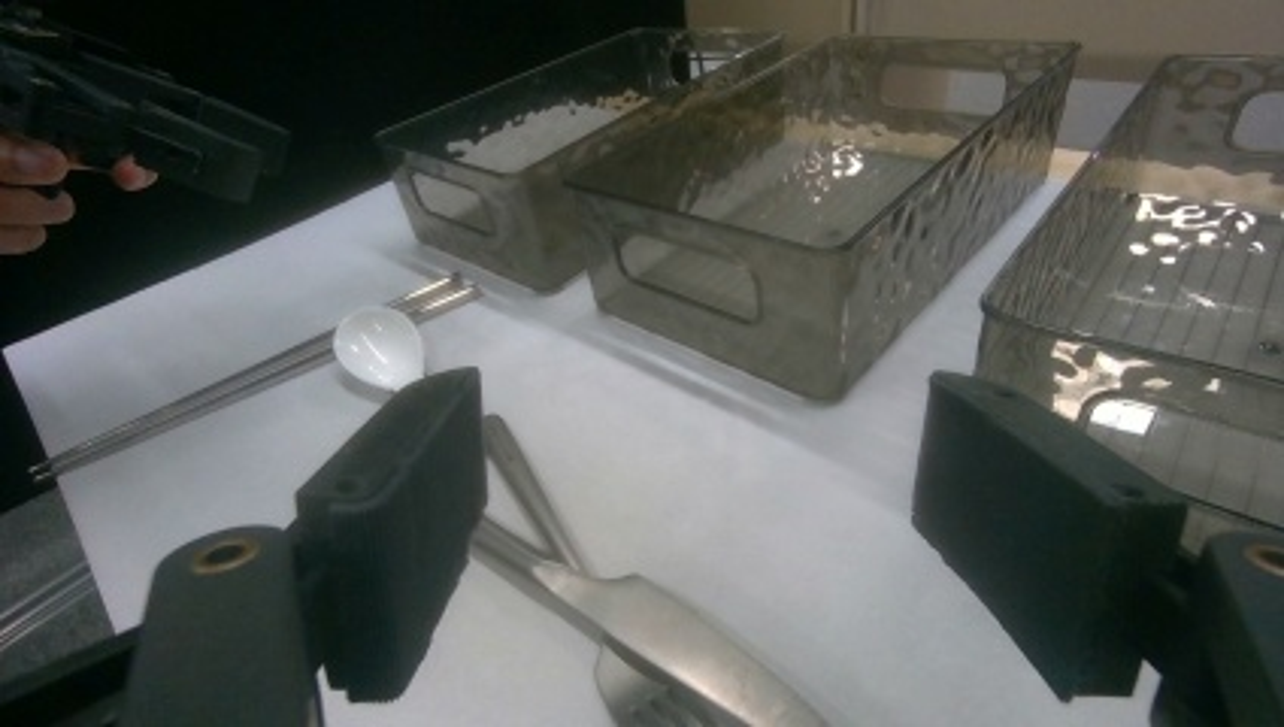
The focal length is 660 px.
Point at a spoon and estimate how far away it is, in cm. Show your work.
Location: (377, 334)
Edge pixels: (334, 348), (422, 348)
Size in the image = 422 - 334 = 88 px
Real size ~ 4.6 cm
Distance = focal length * real size / size in the image = 660 * 4.6 / 88 = 34.5 cm
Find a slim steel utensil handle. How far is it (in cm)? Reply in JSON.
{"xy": [446, 292], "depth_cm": 40.8}
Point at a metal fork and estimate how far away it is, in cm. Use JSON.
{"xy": [679, 680], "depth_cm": 19.8}
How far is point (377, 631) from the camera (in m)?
0.07
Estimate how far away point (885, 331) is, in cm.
29.2
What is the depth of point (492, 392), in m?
0.33
